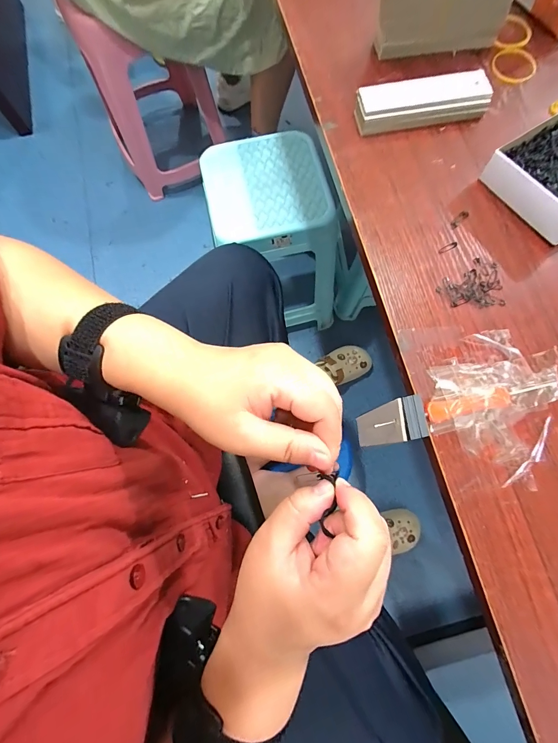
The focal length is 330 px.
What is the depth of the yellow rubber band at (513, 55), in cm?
34.6
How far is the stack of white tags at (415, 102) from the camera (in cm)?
32.1
